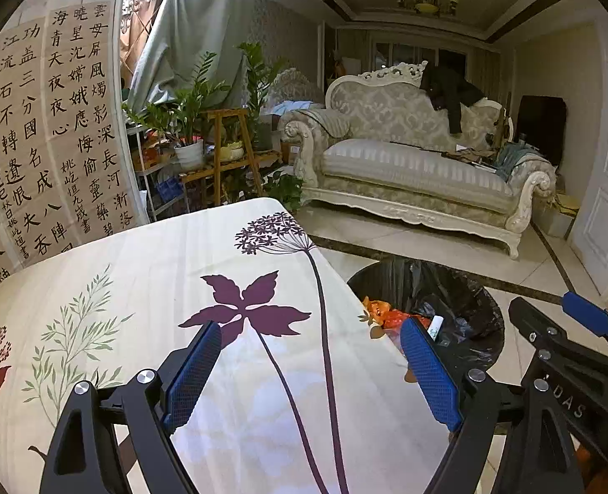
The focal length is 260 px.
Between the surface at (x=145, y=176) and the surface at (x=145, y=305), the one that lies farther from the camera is the surface at (x=145, y=176).
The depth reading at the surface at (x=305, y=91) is 11.1ft.
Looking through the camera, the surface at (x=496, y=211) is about 4.1ft away.
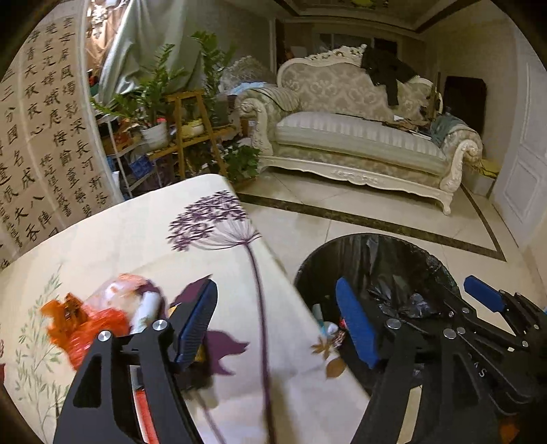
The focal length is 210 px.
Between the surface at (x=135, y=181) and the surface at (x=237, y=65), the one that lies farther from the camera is the surface at (x=237, y=65).
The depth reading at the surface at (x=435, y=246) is 3.4ft.
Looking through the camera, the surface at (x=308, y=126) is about 4.2ft away.
